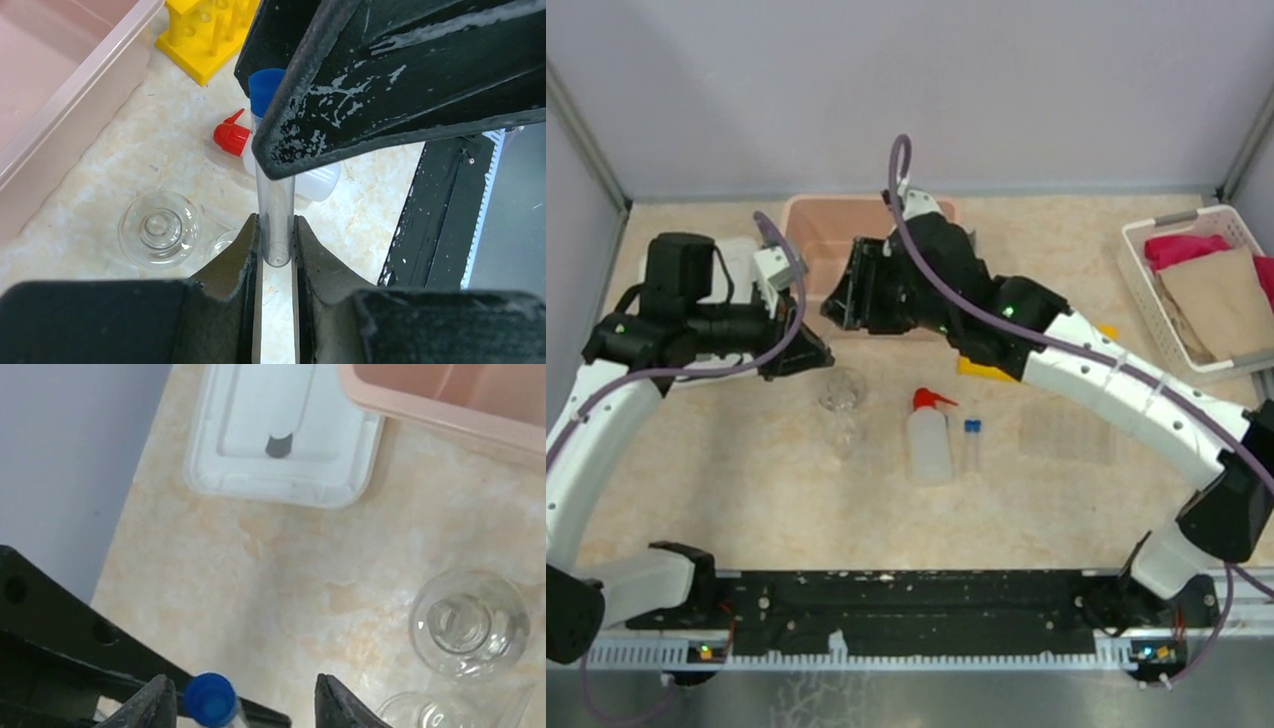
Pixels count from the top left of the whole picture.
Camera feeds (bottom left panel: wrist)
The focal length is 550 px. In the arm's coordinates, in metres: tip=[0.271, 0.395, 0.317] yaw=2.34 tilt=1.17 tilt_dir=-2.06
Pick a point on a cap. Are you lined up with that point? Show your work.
Cap: at (209, 696)
Spot straight below the gripper: (505, 707)
Gap right in the picture ≈ 0.000 m
Gap up in the picture ≈ -0.004 m
Picture right, in the arm's axes = (cos(yaw), sin(yaw)) = (cos(2.34), sin(2.34)) = (-0.696, 0.718)
Picture up, in the arm's axes = (-sin(yaw), cos(yaw)) = (-0.718, -0.696)
Move = gap right × picture right + gap up × picture up = 0.000 × (-0.696, 0.718) + (-0.004) × (-0.718, -0.696) = (0.003, 0.003) m
New position = tip + move = (0.271, 0.395) + (0.003, 0.003) = (0.274, 0.398) m
Length of the move = √(0.003² + 0.003²) = 0.004 m
Lined up (within 0.02 m)? 0.004 < 0.02, so yes
